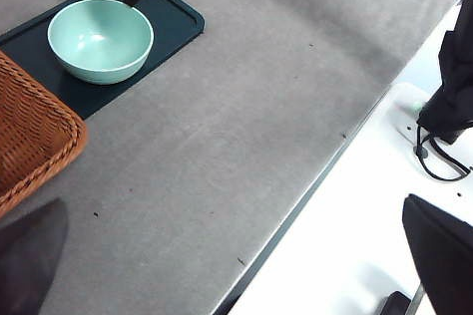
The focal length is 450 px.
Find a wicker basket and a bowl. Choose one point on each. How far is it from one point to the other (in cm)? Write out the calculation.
Wicker basket: pixel (37, 135), depth ~ 49.5 cm
Bowl: pixel (100, 37), depth ~ 60.5 cm
Gap in the image plane ~ 12.7 cm
Depth gap = 60.5 - 49.5 = 11.0 cm
Total distance = sqrt(gap in the image plane**2 + depth gap**2) = sqrt(12.7**2 + 11.0**2) = 16.8 cm
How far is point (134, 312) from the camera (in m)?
0.428
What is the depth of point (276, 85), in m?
0.628
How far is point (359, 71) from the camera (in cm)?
67.5
